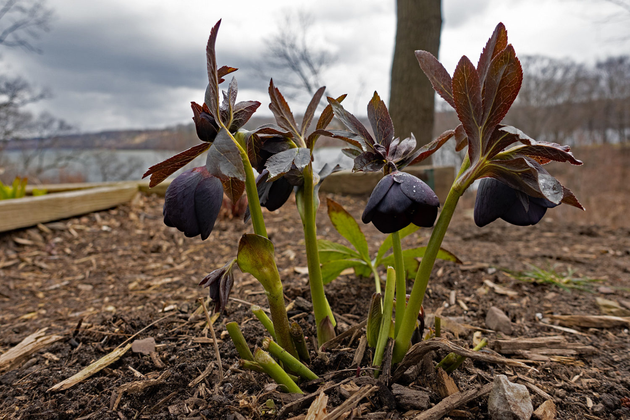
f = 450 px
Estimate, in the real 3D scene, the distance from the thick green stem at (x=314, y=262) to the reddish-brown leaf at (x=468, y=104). Just about 144 mm.
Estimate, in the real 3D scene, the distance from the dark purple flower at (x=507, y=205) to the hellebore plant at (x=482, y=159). Just about 33 mm.
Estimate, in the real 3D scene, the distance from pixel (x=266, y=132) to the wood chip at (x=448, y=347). Just about 183 mm.
